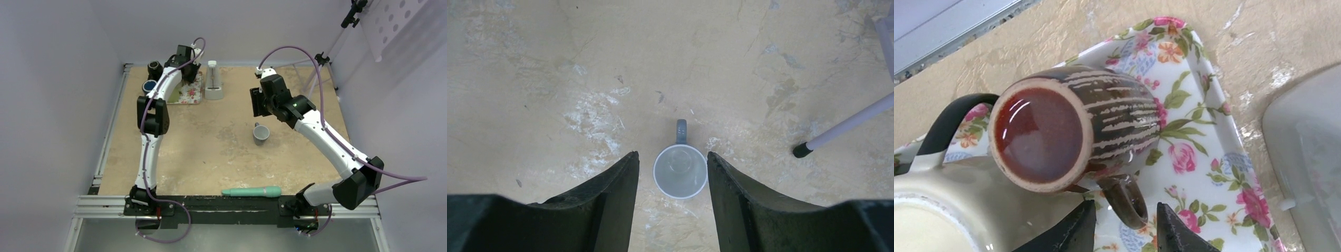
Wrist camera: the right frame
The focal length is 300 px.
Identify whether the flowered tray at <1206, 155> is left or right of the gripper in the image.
Right
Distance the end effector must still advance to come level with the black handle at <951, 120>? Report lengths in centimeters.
About 3.1 cm
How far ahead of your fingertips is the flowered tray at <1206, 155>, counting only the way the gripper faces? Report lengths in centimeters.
About 4.2 cm
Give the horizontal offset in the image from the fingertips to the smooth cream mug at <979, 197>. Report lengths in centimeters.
Left: 5.9 cm
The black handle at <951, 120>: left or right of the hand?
Left
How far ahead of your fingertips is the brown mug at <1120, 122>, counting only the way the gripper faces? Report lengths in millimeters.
About 7 mm
